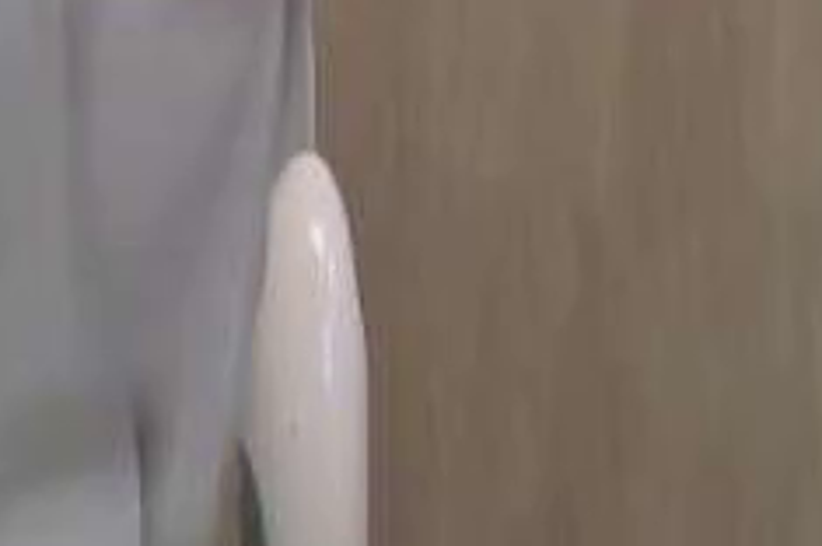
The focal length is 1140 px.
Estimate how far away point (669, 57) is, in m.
0.494
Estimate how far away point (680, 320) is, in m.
0.497
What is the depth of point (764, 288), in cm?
47.5
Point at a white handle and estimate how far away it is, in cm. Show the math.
Pixel: (313, 442)
Edge pixels: (250, 460), (369, 460)
Size in pixels = 369 - 250 = 119 px
Physical size ~ 2.0 cm
Depth = focal length * physical size / size in pixels = 1140 * 2.0 / 119 = 19.2 cm
